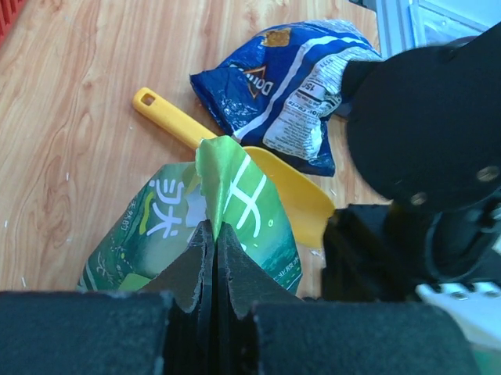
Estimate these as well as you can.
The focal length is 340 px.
is the yellow scoop at pixel (305, 201) on the left of the claw? Answer yes or no. No
Compared to the green bag at pixel (218, 189), does the yellow scoop at pixel (305, 201) lie to the left or the right in this wrist-camera image? Right
Seen from the camera, does the green bag at pixel (218, 189) appear closer or farther than the yellow scoop at pixel (305, 201)? Closer
